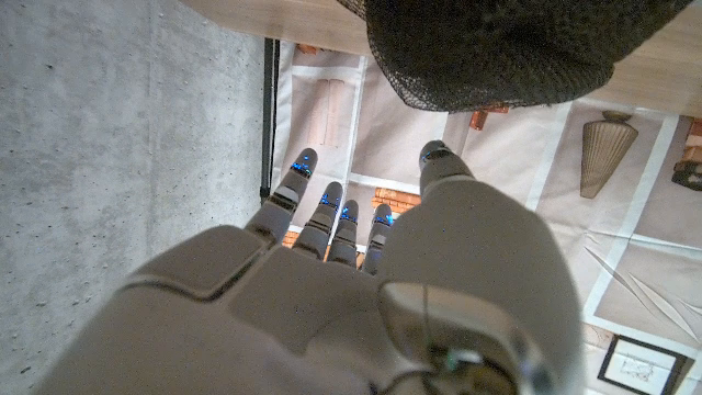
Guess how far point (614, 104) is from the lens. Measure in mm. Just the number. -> 398
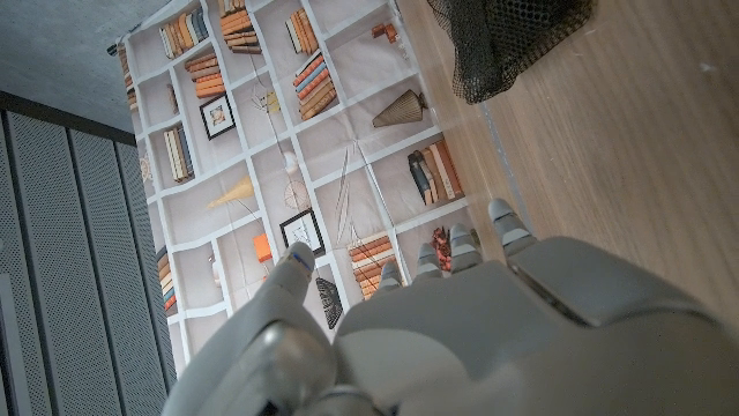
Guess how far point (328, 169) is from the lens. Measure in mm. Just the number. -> 651
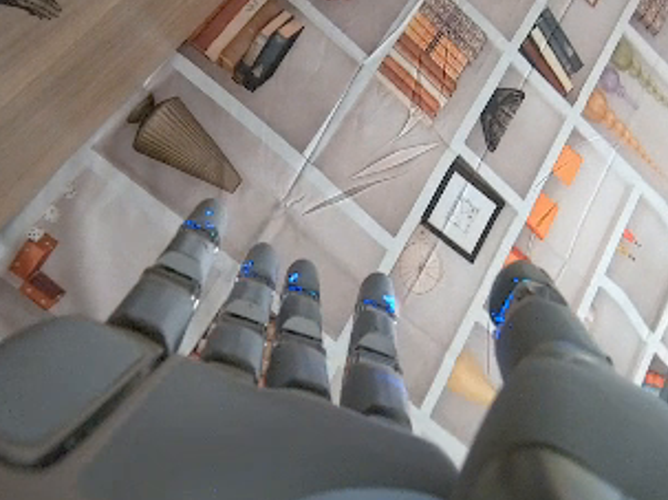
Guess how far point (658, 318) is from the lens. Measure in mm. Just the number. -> 793
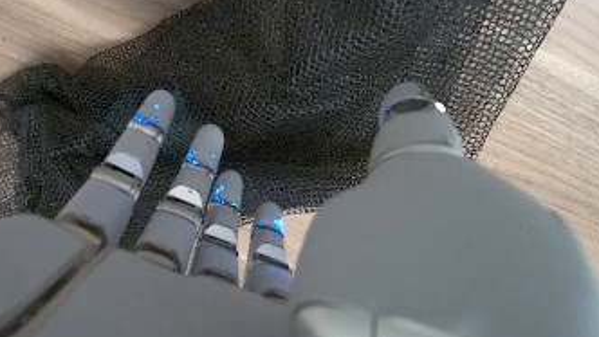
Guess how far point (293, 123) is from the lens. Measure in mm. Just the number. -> 263
